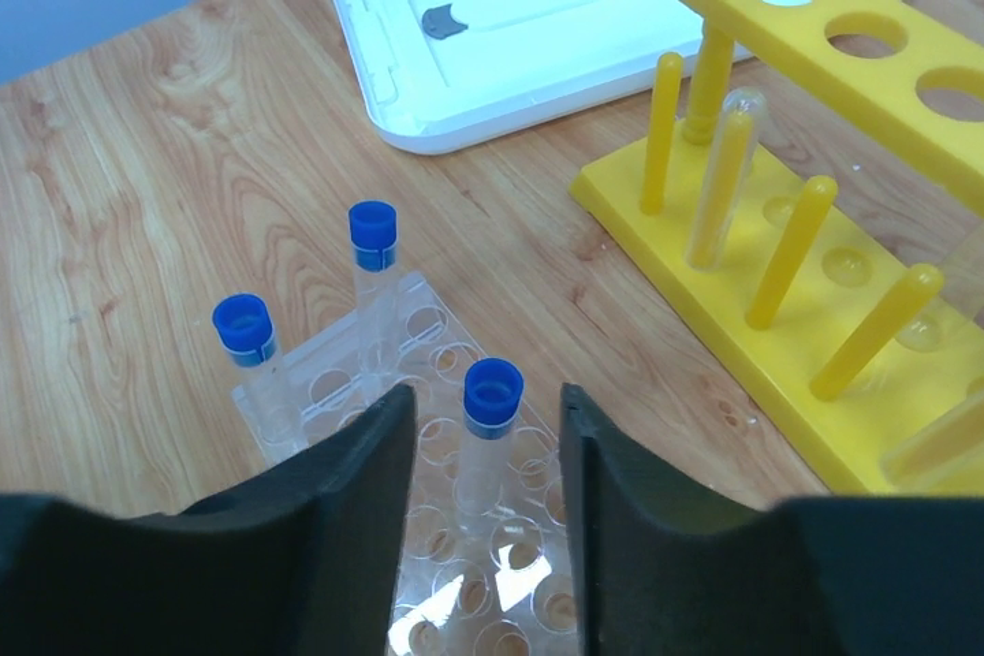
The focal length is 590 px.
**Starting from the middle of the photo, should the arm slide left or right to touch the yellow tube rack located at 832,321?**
right

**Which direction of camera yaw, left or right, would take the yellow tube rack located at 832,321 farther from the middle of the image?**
left

